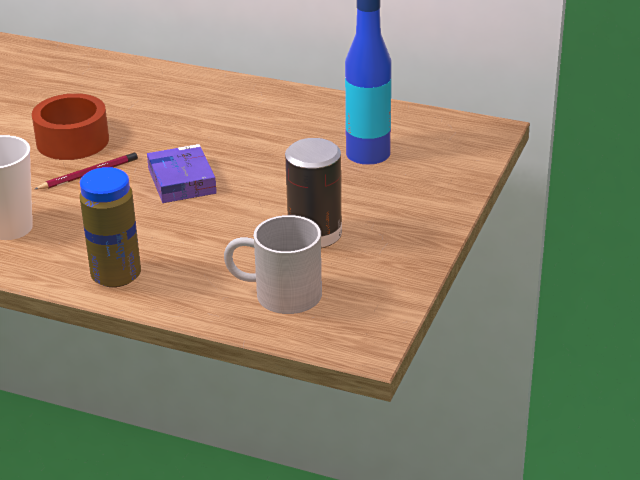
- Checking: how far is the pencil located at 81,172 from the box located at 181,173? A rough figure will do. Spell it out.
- Fourteen centimetres
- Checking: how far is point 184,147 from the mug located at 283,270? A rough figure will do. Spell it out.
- Thirty-six centimetres
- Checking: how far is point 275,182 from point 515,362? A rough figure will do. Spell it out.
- Sixty-nine centimetres
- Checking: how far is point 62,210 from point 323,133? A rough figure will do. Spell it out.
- Thirty-eight centimetres
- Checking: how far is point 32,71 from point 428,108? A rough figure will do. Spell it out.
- Sixty centimetres
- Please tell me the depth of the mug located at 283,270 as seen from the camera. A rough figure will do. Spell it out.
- One hundred fifty-three centimetres
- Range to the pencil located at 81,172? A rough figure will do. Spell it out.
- One hundred eighty-one centimetres
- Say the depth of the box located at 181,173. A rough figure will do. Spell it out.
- One hundred seventy-seven centimetres
